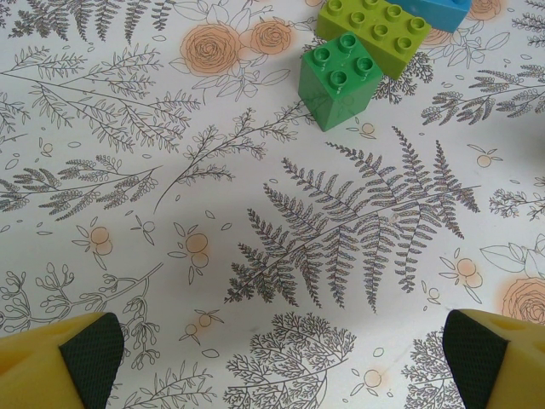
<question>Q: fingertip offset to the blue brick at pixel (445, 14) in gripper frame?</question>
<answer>Right: 107mm, up: 90mm, forward: 173mm.</answer>
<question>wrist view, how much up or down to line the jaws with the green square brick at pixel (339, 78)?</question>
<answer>Up: 56mm.</answer>
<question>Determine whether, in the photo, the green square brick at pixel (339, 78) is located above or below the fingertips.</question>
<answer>Above.</answer>
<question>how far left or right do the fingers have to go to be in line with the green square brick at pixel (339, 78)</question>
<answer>Right: 31mm.</answer>
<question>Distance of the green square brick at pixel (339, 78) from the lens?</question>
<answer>About 173mm.</answer>
